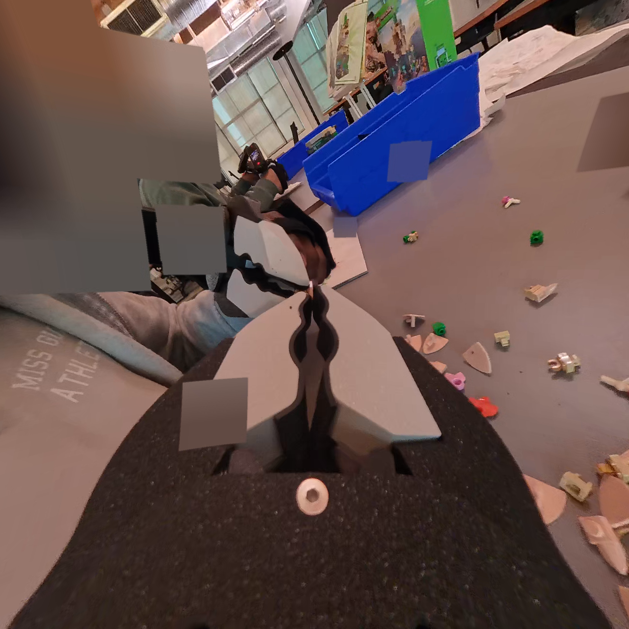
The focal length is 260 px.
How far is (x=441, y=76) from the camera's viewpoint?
475mm

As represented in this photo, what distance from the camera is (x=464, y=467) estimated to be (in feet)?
0.189

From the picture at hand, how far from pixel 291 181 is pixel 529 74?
97.2cm

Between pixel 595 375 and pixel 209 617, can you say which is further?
pixel 595 375

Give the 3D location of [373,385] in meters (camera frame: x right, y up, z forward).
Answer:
(0.017, -0.020, 0.076)

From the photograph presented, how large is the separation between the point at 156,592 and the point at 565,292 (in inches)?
9.58

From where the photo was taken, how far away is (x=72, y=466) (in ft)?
0.486

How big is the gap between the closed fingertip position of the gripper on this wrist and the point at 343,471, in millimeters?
119

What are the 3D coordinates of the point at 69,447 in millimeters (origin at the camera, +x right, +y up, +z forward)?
(-144, -78, 155)

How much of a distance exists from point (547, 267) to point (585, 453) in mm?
136

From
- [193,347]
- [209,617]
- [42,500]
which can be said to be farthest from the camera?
[193,347]

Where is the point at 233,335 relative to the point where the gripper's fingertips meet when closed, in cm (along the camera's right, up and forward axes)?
(-10.5, -3.8, 20.2)

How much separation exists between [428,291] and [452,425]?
0.203 meters

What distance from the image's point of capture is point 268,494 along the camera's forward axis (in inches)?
1.95

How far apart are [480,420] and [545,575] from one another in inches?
1.14

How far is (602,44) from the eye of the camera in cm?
41.2

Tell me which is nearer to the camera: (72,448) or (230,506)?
(230,506)

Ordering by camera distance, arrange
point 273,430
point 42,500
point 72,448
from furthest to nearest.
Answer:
point 72,448, point 42,500, point 273,430

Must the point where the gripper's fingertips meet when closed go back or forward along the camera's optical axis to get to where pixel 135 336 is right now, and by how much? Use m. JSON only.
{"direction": "forward", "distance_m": 0.189}

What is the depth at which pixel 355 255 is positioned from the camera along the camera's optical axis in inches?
14.90

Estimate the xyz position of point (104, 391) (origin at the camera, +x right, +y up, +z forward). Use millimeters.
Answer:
(-163, -60, 205)

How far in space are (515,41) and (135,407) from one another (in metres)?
0.986

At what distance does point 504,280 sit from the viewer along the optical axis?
0.210 meters

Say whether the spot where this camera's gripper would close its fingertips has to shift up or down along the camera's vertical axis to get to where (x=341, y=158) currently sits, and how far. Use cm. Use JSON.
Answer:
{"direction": "up", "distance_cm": 23.8}

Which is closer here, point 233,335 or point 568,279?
point 568,279

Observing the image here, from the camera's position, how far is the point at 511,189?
0.290 meters

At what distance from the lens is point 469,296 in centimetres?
21.9
